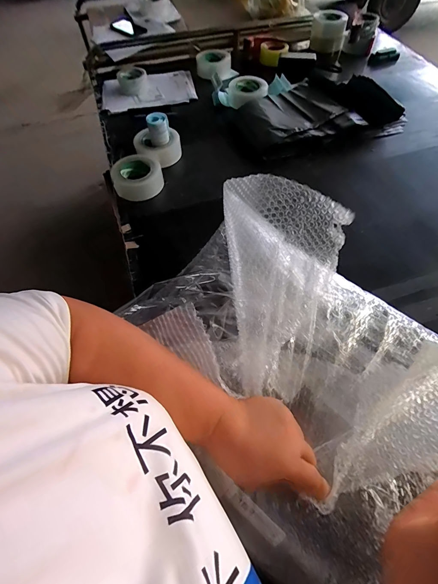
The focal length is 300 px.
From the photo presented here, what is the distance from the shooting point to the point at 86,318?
302mm

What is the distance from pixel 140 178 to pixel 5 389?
61.0 cm

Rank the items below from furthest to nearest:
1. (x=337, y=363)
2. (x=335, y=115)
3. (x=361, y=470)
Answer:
(x=335, y=115) > (x=337, y=363) > (x=361, y=470)

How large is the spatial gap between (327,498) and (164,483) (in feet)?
0.596

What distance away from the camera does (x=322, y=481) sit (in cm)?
29.5

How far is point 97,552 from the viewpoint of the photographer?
0.163 metres

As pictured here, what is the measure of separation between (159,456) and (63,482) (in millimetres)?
77

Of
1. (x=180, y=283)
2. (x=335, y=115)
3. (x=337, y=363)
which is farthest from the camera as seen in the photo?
(x=335, y=115)

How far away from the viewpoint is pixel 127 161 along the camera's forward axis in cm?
69.0

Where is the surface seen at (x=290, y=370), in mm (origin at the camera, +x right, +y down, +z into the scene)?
(88, 97, 368)

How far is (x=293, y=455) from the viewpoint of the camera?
28.3cm

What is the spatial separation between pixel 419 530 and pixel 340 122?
0.859 m

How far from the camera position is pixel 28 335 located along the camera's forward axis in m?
0.240

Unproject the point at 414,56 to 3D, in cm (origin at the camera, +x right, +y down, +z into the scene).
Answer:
(67.5, -81.4, 102.4)

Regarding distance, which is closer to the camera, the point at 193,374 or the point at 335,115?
the point at 193,374

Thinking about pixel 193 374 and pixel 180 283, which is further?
pixel 180 283

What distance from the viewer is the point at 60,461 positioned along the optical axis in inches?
6.61

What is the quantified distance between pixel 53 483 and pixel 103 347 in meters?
0.140

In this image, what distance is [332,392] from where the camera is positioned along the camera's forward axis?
0.358 meters

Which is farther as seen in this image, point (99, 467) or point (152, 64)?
point (152, 64)

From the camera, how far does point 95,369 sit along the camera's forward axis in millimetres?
270

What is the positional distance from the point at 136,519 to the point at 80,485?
46 mm

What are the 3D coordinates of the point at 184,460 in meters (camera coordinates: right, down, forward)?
(-0.028, 0.139, 0.245)
